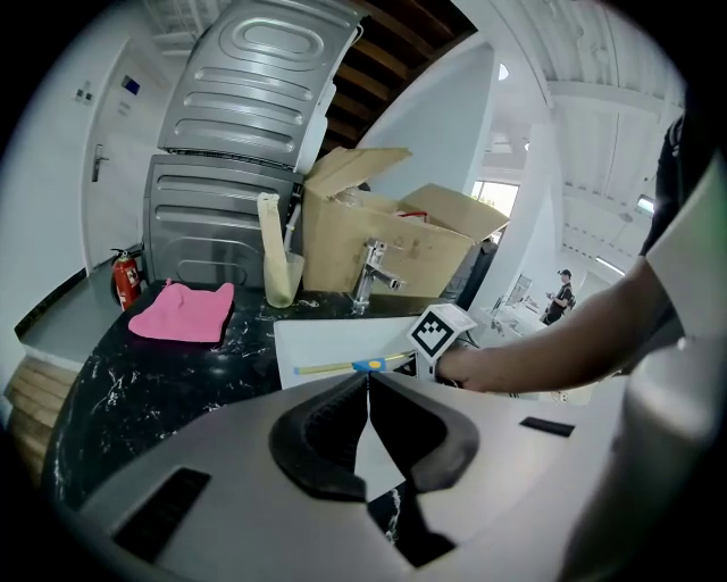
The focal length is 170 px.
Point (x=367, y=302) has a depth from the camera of 18 inches.
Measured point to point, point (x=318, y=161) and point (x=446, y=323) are 33 inches apart.
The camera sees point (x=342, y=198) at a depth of 24 inches.
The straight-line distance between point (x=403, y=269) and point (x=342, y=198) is 14 inches.
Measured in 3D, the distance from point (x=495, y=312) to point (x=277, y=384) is 52 inches.
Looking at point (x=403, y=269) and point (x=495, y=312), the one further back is point (x=495, y=312).
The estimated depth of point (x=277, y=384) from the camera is 7 inches.
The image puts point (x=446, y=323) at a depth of 9 inches.
